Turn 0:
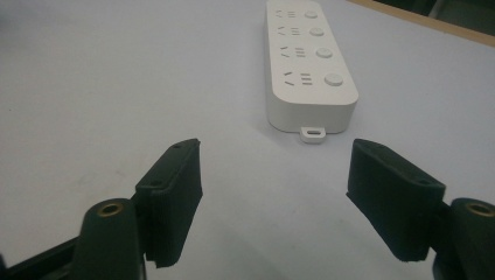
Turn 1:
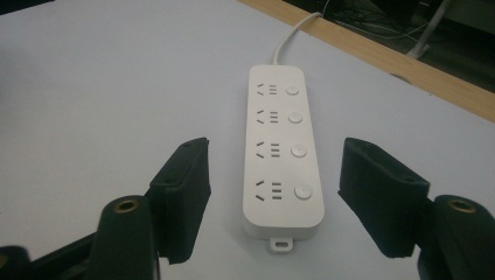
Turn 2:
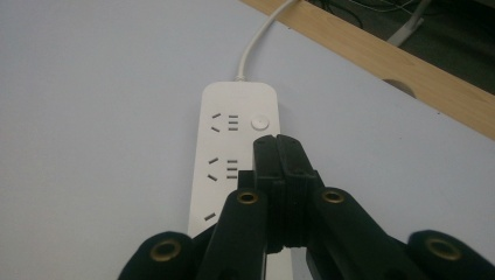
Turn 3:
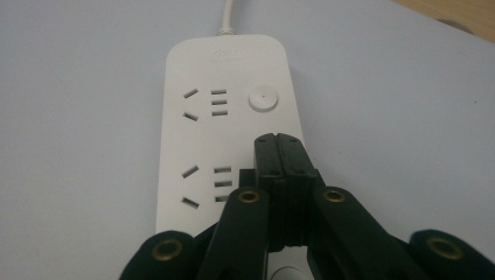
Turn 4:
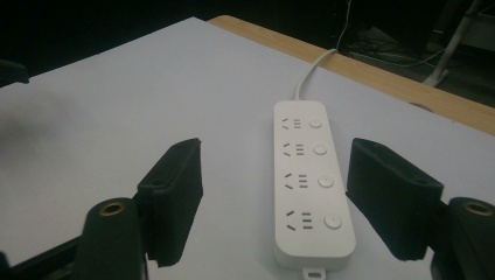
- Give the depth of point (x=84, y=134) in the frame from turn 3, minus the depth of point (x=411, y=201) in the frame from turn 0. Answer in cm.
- 8.4 cm
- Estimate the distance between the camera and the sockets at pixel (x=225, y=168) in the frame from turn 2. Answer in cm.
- 18.8 cm
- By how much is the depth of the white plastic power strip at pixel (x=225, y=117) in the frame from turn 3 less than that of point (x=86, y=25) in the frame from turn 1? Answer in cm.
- 29.3 cm
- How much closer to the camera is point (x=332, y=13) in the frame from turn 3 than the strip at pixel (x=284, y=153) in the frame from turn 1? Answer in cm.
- 3.7 cm
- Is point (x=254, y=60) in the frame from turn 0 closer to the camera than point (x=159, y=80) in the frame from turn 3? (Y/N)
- N
